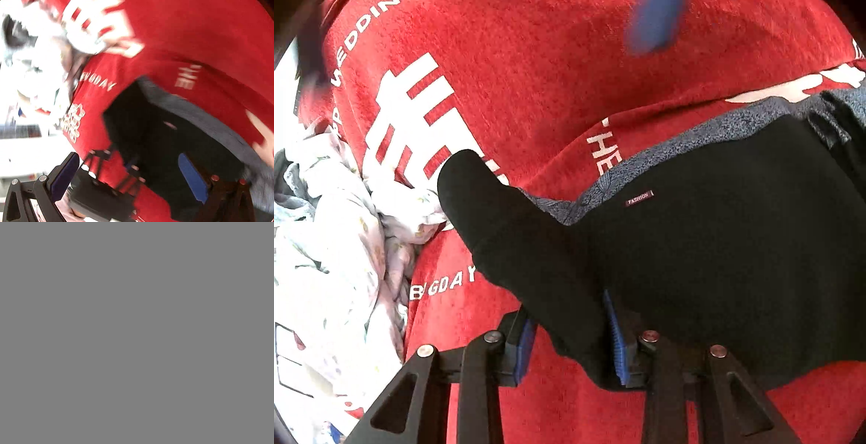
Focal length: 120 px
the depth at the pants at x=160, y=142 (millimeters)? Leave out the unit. 256
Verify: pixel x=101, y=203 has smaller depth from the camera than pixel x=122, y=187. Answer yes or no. Yes
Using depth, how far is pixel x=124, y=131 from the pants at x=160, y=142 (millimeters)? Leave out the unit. 86
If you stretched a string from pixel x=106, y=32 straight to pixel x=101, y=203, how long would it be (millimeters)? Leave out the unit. 382
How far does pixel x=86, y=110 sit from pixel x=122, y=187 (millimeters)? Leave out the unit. 319
